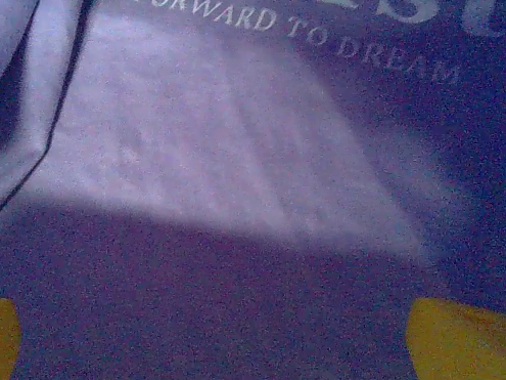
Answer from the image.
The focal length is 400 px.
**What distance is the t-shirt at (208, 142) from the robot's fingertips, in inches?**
Approx. 2.5 in.

